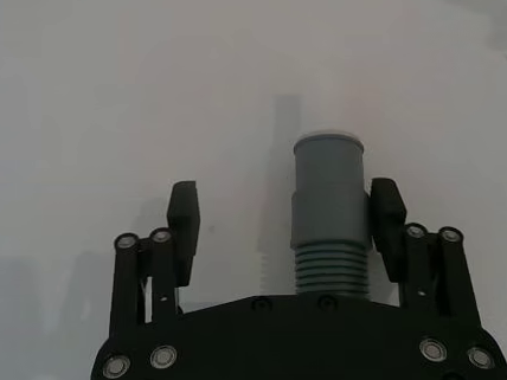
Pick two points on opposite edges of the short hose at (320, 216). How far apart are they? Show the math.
Actual size ≈ 2.5 cm
Opposite edges: (291, 216), (367, 216)
Size in the image = 367 − 291 = 76 px
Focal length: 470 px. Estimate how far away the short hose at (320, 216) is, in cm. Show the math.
Depth = focal length × actual size / size in the image = 470 × 2.5 / 76 = 15.5 cm
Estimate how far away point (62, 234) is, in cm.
18.0
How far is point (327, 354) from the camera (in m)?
0.097
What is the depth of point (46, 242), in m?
0.179
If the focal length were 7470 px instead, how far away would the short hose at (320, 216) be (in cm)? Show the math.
Depth = focal length × actual size / size in the image = 7470 × 2.5 / 76 = 245.7 cm
